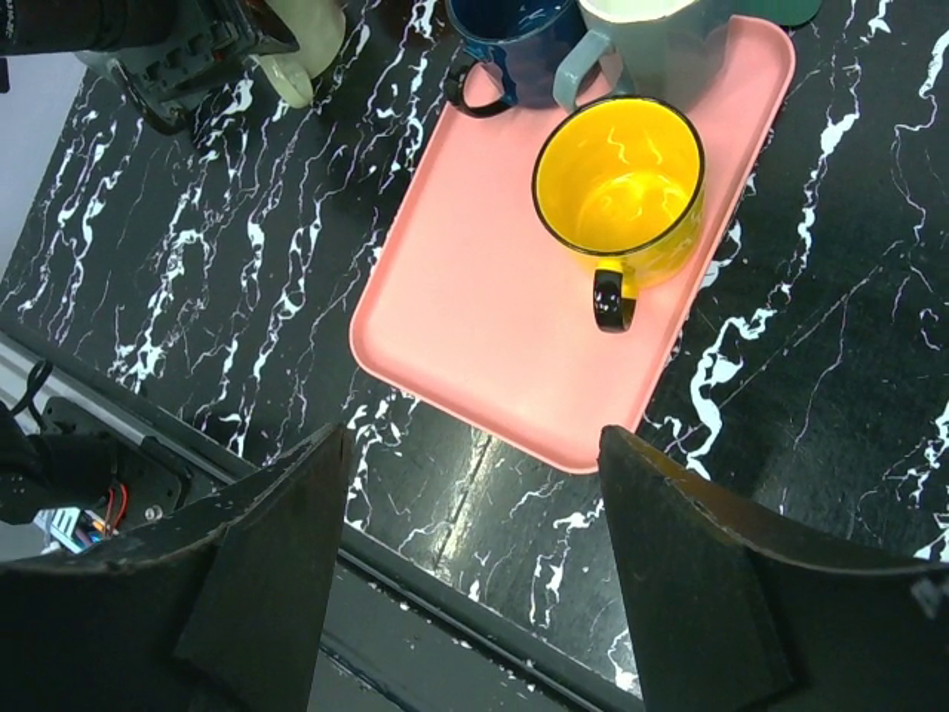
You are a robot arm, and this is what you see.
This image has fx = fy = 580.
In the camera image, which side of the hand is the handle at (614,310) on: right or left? right
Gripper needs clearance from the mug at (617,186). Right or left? left
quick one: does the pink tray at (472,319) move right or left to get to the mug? right
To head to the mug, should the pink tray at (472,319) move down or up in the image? up
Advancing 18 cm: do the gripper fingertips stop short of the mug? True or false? true
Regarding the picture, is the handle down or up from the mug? down
